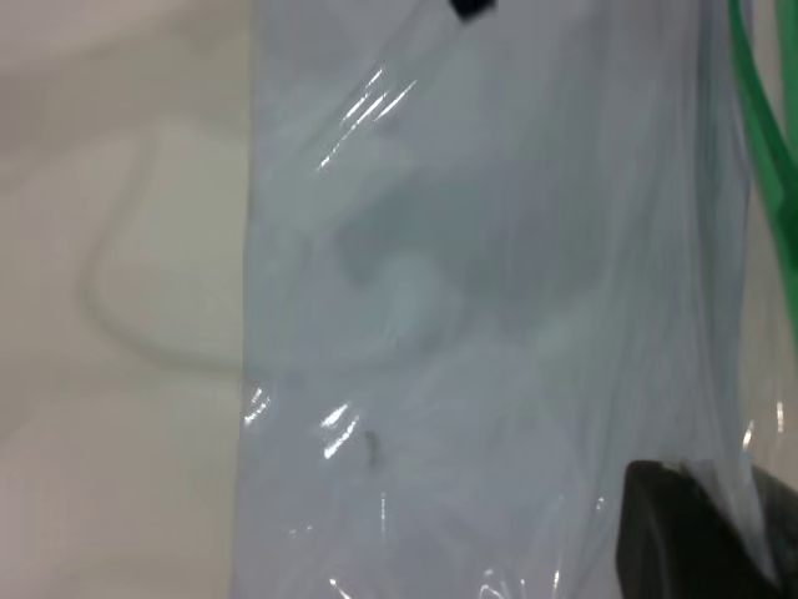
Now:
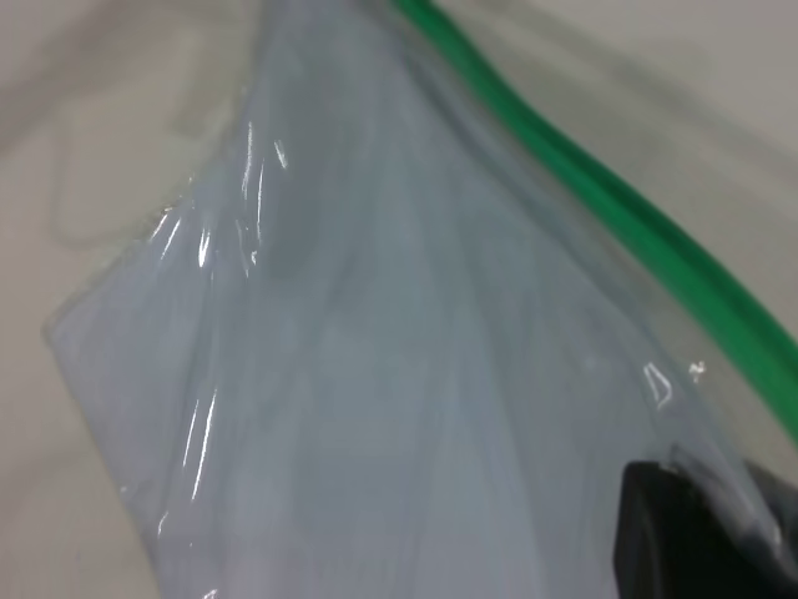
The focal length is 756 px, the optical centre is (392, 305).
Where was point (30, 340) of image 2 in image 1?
[88, 183]
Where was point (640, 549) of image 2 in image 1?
on the gripper
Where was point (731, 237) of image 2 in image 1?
out of view
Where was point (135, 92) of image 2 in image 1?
out of view
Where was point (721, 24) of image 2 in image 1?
out of view
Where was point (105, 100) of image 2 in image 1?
out of view
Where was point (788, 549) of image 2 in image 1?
on the gripper
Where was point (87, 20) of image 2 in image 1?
out of view
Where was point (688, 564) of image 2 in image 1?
on the gripper
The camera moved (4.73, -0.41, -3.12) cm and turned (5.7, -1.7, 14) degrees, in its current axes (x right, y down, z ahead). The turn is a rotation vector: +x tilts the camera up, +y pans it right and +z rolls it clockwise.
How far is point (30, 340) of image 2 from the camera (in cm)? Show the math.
In image 1: (88, 183)
Lens distortion: small
Corrected for the turn = (88, 183) rotated by (-5.7, 1.7, -14) degrees = (104, 332)
Disparity in x = 104 - 30 = 74 px
Pixels from centre = 104 - 392 = -288 px
Depth = (focal length * move right - pixels from centre * move ahead) / disparity = (756 * 4.73 - (-288) * (-3.12)) / 74 = (3575.88 - 898.56) / 74 = 2677.32 / 74 = 36.2 cm
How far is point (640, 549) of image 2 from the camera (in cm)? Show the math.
In image 1: it moves with the camera, so can't triangulate
Estimated depth: about 10.6 cm
